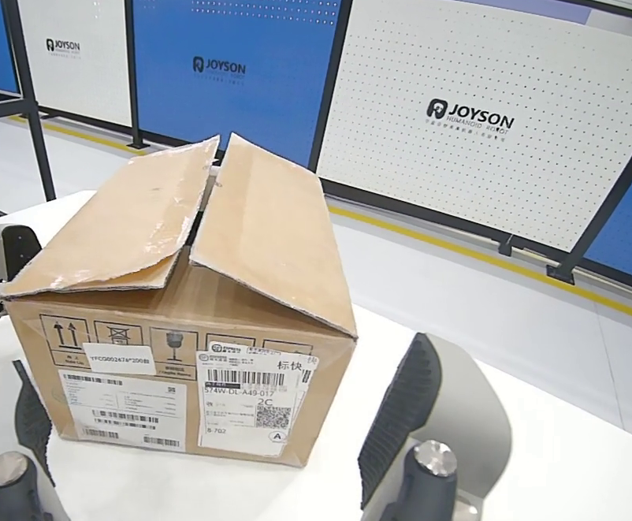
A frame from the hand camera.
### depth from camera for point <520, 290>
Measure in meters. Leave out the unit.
2.05

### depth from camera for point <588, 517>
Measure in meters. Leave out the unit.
0.37

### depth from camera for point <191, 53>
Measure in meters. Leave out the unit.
2.49

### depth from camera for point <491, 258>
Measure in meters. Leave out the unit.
2.27

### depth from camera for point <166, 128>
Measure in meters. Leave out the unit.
2.79

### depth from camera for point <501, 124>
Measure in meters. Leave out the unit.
2.18

